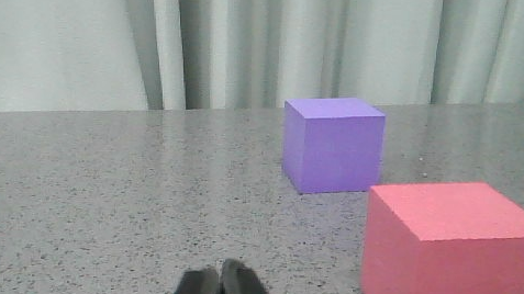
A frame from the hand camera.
If the photo were mistakenly rotated 180 degrees and then flipped top-to-bottom, which side of centre would the pink-red block @ column 459, row 261 be on, left or right?
left
Suppose the purple block @ column 332, row 140 and the pink-red block @ column 459, row 261 switched positions. On which side of the purple block @ column 332, row 140 would the pink-red block @ column 459, row 261 then be, right or left?
left
